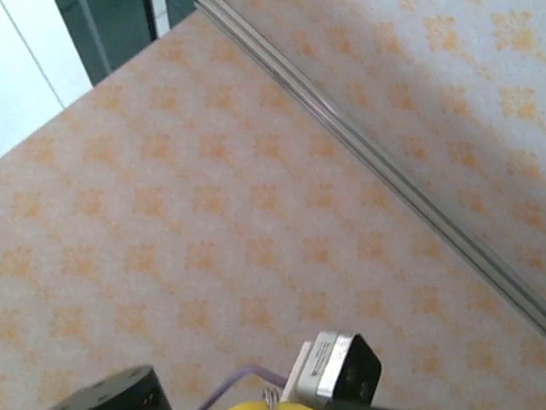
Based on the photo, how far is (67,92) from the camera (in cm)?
269.5

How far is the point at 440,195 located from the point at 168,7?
8.130 feet

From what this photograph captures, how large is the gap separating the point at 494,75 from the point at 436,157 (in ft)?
0.66

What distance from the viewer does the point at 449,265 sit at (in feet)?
2.79

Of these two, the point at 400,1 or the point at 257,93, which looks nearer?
the point at 400,1

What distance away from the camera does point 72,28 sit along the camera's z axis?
2701 mm

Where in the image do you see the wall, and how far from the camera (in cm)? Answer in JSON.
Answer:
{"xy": [248, 225], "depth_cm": 83.7}

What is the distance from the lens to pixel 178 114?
0.89m

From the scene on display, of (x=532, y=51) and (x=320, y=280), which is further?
(x=320, y=280)

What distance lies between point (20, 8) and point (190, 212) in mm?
1750

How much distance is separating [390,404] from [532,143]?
17.00 inches

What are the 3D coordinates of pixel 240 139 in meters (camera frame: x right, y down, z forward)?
(-0.056, -0.111, 0.883)

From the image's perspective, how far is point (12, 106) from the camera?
7.986 feet

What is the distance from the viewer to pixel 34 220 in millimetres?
805

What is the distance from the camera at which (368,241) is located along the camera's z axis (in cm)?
84.8

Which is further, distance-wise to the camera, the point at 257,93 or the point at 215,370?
the point at 257,93

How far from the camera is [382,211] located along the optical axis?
867 mm

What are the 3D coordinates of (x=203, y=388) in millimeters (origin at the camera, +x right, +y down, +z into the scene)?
(-104, 274, 750)
